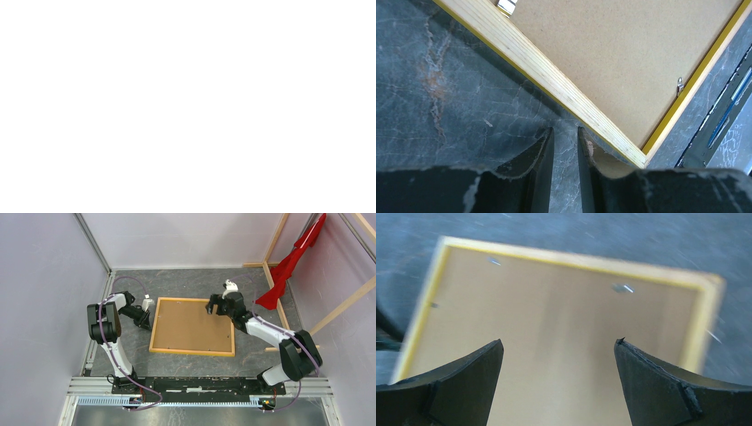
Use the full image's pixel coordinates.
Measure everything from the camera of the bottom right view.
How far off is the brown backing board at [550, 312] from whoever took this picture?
11.3 inches
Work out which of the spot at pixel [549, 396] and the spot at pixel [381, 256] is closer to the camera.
The spot at pixel [549, 396]
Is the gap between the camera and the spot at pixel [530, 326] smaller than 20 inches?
Yes
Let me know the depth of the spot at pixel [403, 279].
16.2 inches
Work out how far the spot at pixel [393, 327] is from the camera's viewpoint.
13.7 inches
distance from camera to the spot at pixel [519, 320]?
11.9 inches
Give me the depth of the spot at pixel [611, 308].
10.3 inches
